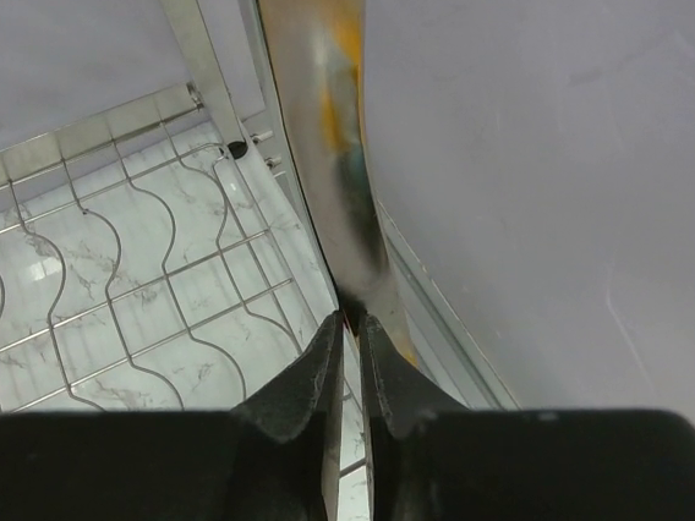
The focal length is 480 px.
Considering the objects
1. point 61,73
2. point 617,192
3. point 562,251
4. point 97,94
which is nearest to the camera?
point 617,192

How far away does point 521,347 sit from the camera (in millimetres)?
310

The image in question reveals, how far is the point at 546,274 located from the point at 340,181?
15.5 centimetres

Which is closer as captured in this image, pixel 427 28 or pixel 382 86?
pixel 427 28

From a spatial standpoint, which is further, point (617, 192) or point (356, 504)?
point (356, 504)

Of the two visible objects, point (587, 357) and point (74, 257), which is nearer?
point (587, 357)

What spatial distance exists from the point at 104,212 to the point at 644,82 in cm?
37.7

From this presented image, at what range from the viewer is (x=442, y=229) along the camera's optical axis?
1.120 feet

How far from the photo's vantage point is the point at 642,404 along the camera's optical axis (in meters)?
0.22

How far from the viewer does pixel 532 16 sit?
0.17 meters

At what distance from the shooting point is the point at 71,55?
31.9cm

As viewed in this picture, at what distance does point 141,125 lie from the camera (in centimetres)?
38.9

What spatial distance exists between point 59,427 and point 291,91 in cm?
10.5

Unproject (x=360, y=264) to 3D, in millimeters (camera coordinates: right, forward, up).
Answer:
(4, 139, -1)

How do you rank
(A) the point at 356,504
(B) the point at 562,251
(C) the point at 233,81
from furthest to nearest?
(C) the point at 233,81
(A) the point at 356,504
(B) the point at 562,251

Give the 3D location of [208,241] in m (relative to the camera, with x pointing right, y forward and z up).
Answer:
(-0.108, 0.377, 0.015)

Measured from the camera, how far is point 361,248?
13.8 cm

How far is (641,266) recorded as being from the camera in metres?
0.18

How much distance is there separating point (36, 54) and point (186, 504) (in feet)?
1.19

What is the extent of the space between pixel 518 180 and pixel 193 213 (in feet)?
0.85

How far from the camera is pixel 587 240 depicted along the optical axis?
20.1 cm

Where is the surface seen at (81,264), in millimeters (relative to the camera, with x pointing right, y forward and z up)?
(-204, 369, -3)

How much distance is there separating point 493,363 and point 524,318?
9.0 centimetres
